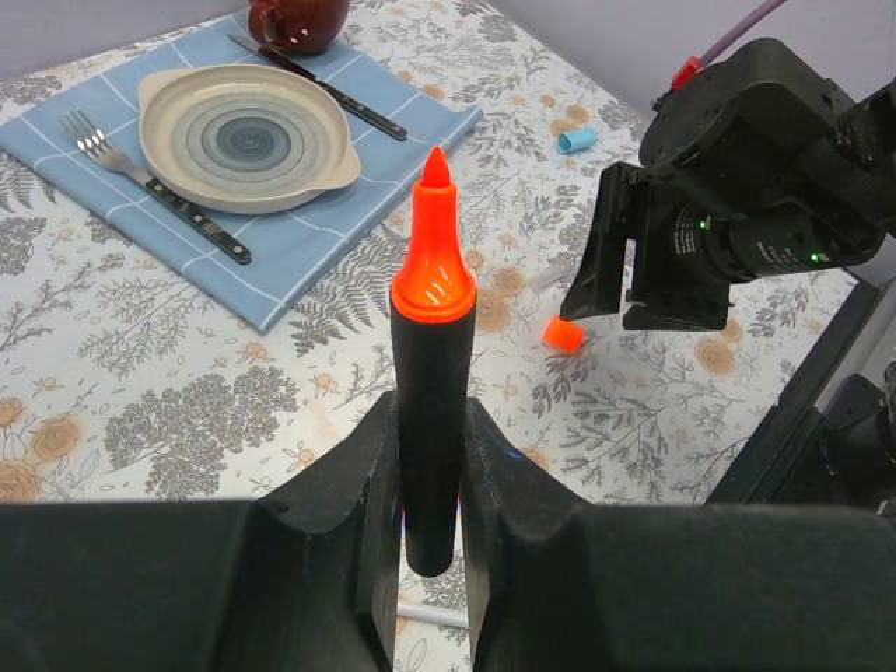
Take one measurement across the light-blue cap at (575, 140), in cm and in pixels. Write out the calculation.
Real size: about 4.6 cm
Endpoints: (558, 146), (596, 134)
Apparent size = sqrt((596 - 558)^2 + (146 - 134)^2) = 40 px
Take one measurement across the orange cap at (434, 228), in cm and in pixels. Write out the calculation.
Real size: about 3.0 cm
Endpoints: (434, 149), (434, 322)
Apparent size = 322 - 149 = 173 px
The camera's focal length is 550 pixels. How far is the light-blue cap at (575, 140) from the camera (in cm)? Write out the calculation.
Distance = focal length * real size / apparent size = 550 * 4.6 / 40 = 63.2 cm
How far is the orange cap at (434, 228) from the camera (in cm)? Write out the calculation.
Distance = focal length * real size / apparent size = 550 * 3.0 / 173 = 9.5 cm
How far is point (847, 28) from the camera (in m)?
0.53
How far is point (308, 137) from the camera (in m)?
0.53
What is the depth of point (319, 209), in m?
0.49
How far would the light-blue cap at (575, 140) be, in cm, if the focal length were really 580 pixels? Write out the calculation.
Distance = focal length * real size / apparent size = 580 * 4.6 / 40 = 66.7 cm
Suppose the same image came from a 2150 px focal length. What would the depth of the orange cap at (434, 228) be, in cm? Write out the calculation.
Distance = focal length * real size / apparent size = 2150 * 3.0 / 173 = 37.3 cm
